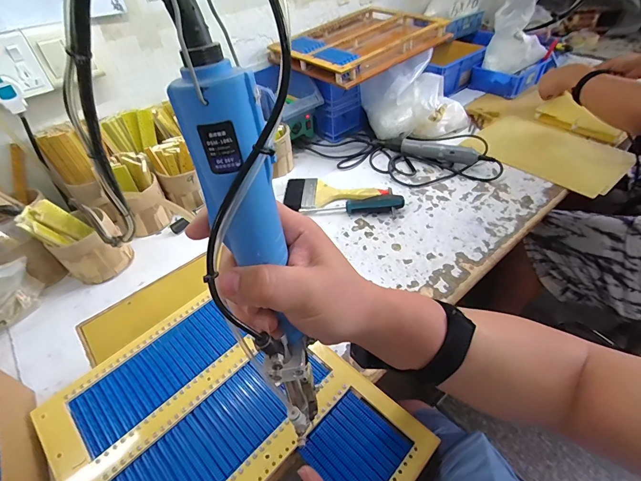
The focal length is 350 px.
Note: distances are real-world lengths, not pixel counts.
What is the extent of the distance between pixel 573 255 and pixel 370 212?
0.585 meters

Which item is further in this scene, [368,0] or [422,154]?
[368,0]

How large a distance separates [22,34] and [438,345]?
749 mm

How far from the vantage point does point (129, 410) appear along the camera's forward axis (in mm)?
418

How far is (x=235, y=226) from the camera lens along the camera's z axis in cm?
20.4

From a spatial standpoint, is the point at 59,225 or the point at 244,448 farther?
the point at 59,225

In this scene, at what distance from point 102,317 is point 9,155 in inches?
14.92

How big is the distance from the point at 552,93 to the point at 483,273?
742 mm

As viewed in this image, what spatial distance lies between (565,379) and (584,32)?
2.102 metres

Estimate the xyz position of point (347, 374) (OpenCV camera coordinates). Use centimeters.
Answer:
(3.2, 16.0, 42.3)

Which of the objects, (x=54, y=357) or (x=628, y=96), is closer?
(x=54, y=357)

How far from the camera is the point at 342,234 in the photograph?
663mm

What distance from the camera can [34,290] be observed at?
1.900 ft

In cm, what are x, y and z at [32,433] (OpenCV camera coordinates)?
(-33.0, 22.1, 40.5)

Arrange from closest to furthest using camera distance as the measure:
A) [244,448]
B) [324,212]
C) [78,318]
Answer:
[244,448], [78,318], [324,212]

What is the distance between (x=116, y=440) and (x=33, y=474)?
7.9 centimetres

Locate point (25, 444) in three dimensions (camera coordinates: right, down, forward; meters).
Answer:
(-0.318, 0.219, 0.380)

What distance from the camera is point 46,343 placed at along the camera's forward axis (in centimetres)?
53.3

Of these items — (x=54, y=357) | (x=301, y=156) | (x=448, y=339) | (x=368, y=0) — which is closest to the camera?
(x=448, y=339)

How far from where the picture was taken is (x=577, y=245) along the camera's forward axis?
2.896ft

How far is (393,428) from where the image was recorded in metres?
0.382

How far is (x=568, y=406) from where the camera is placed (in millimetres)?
294

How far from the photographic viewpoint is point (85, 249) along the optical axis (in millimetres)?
565
